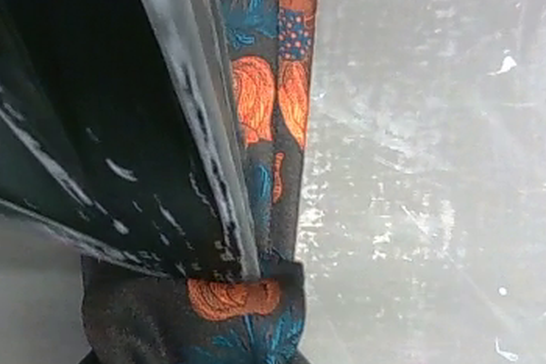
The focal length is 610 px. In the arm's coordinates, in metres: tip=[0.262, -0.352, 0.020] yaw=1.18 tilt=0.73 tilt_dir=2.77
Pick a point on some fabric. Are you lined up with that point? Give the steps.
Fabric: at (194, 352)
Going straight down, the gripper lands at: (197, 345)
Offset right in the picture ≈ 0.001 m
Offset up in the picture ≈ 0.008 m
Picture right, in the arm's axes = (cos(yaw), sin(yaw)) = (cos(1.18), sin(1.18)) = (0.381, 0.925)
Picture up, in the arm's axes = (-sin(yaw), cos(yaw)) = (-0.925, 0.381)
Move = offset right × picture right + offset up × picture up = 0.001 × (0.381, 0.925) + 0.008 × (-0.925, 0.381) = (-0.007, 0.004) m
Goal = tip + move = (0.262, -0.352) + (-0.007, 0.004) = (0.255, -0.348) m
Distance to move = √((-0.007)² + 0.004²) = 0.008 m
Lined up (within 0.02 m)? 0.008 < 0.02, so yes
